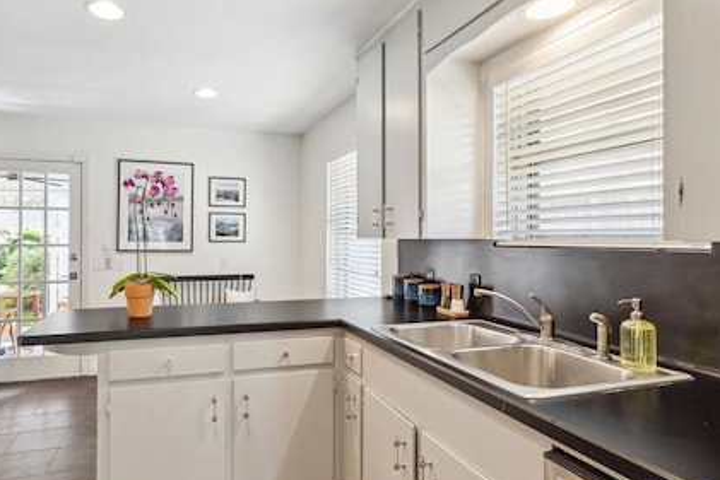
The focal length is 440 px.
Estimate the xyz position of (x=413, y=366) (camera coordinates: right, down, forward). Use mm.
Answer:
(161, 419, 1507)

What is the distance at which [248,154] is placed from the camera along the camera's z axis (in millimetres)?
4473

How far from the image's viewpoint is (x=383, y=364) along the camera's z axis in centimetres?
171

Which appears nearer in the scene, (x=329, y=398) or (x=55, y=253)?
(x=329, y=398)

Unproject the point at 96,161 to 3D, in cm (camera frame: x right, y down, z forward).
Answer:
(-251, -75, 384)

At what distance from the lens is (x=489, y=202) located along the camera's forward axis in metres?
2.07

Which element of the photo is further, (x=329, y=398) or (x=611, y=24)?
(x=329, y=398)

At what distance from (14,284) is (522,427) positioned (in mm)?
4315

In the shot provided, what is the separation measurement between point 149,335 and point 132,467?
55 centimetres

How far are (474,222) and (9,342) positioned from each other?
4118 mm

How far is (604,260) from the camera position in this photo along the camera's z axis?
5.49 ft

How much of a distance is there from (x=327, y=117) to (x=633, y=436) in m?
3.48

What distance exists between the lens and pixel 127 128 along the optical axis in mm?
3980

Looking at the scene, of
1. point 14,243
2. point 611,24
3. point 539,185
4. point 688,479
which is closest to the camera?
point 688,479

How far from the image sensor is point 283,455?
6.38ft

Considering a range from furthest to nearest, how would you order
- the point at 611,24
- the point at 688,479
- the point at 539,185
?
the point at 539,185 > the point at 611,24 > the point at 688,479

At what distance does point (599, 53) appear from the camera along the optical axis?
1619 millimetres

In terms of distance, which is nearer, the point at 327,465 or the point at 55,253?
the point at 327,465

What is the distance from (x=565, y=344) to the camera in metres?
1.69

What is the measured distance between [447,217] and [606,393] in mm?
1023

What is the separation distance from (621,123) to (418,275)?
1.37 m

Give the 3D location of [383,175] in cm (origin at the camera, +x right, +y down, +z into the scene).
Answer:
(11, -34, 236)

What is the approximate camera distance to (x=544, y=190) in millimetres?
1856
